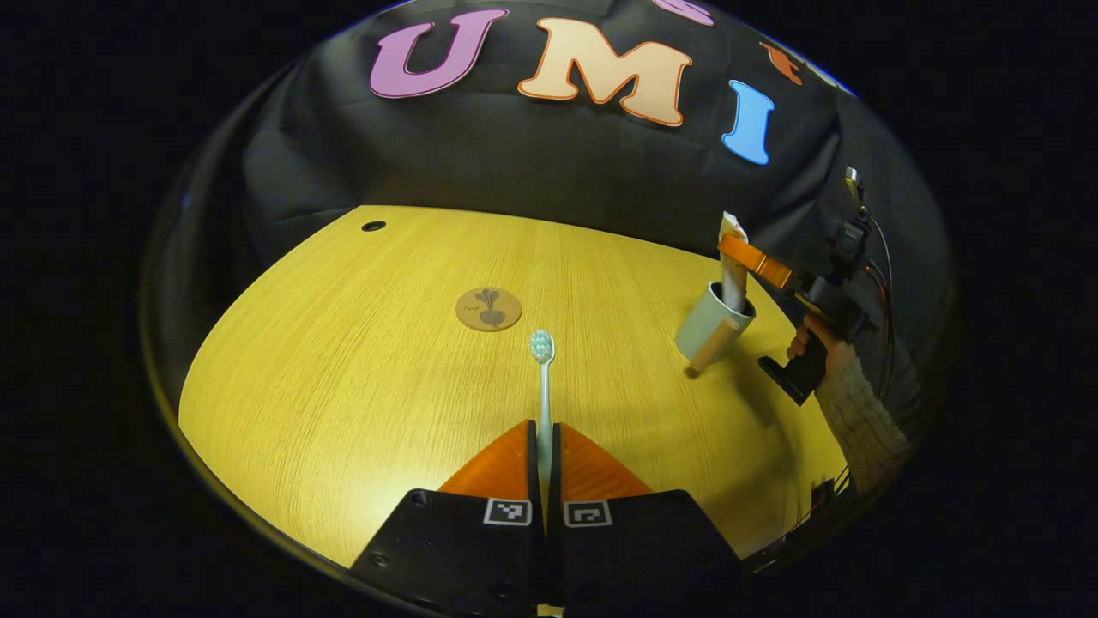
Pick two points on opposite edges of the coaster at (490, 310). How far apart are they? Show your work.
Actual size ~ 8.4 cm
Edge pixels: (455, 309), (521, 309)
Size in the image = 521 - 455 = 66 px
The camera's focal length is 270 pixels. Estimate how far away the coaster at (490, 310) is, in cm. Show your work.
Distance from the camera = focal length * actual size / size in the image = 270 * 8.4 / 66 = 34.4 cm
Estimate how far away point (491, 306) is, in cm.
34.4
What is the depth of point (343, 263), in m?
0.354
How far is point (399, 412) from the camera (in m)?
0.207
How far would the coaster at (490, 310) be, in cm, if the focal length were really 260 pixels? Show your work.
Distance from the camera = focal length * actual size / size in the image = 260 * 8.4 / 66 = 33.1 cm
